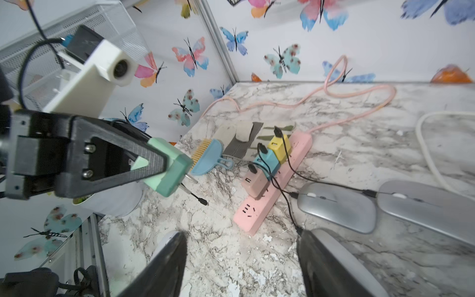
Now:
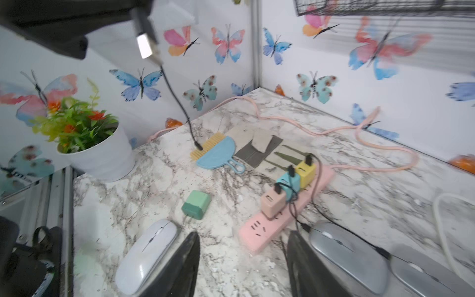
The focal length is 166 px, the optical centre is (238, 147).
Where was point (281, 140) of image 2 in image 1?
[262, 124]
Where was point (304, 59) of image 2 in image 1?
[264, 40]
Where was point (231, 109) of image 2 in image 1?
[214, 113]
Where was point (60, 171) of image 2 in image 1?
[86, 220]
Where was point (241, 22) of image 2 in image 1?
[197, 31]
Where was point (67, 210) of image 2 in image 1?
[97, 250]
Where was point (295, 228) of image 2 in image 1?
[285, 199]
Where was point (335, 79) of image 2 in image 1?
[297, 46]
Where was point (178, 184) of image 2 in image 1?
[179, 197]
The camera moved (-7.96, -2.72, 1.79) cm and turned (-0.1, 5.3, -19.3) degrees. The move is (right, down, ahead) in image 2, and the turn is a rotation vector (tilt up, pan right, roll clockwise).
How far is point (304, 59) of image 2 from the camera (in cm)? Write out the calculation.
In image 1: (264, 40)
Lens distortion: small, but non-square pixels can throw off triangulation
Depth ≈ 56.3 cm
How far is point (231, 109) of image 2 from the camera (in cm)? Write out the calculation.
In image 1: (214, 113)
Lens distortion: small
Without the rotation = (214, 113) rotated by (0.1, -5.3, 19.3) degrees = (211, 104)
Disparity in x = 211 − 231 = -20 px
Pixels from centre = 211 − 238 = -27 px
Depth = (focal length × move right − pixels from centre × move ahead) / disparity = (166 × (-7.96) − (-27) × 1.79) / (-20) = (-1321.36 − (-48.33)) / (-20) = -1273.03 / (-20) = 63.7 cm
